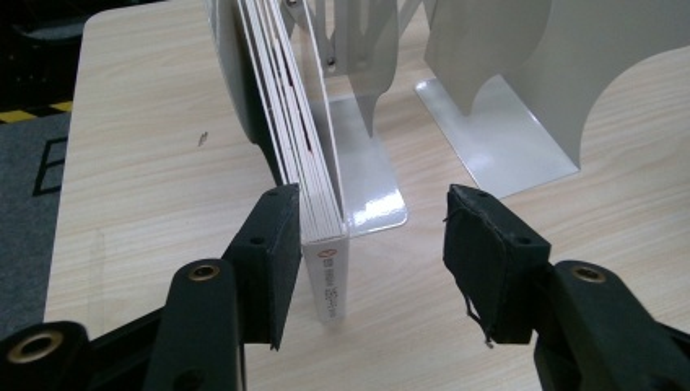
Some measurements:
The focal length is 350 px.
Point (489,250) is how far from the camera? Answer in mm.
82 millimetres
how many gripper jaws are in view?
Two
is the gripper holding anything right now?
No, the jaws are open
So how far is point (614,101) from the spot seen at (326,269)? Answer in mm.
337 millimetres
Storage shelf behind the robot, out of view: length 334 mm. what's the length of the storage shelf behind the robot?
The storage shelf is 334 mm long.
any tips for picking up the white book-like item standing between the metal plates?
Grip both sides near the spine, pull straight out
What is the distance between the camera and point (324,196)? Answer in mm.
105 millimetres
